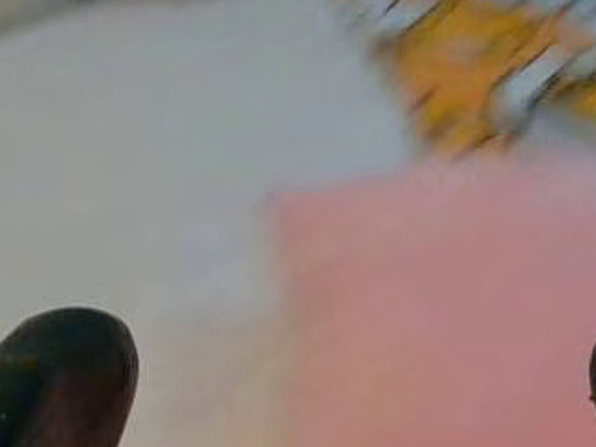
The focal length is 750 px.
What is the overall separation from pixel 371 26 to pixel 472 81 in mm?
195

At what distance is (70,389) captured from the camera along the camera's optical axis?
0.267 ft

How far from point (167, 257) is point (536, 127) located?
305 millimetres

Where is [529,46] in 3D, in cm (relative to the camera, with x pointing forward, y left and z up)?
(73.0, -22.5, 17.1)

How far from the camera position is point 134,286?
1.666ft

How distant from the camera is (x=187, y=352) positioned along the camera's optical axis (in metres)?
0.44

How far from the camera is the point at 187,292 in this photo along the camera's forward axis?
49.4 centimetres

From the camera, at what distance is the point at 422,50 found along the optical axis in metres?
0.76

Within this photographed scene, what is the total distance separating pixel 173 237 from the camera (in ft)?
1.82

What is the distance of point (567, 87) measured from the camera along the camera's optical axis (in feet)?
2.10

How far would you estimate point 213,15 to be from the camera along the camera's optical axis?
3.156 feet

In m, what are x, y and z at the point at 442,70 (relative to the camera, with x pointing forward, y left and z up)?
(0.707, -0.137, 0.143)

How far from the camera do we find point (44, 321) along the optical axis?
9.5 centimetres

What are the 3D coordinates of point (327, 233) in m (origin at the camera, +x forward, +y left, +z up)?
(0.345, -0.014, -0.005)

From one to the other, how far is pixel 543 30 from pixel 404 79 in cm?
16.9

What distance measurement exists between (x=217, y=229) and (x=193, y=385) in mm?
163
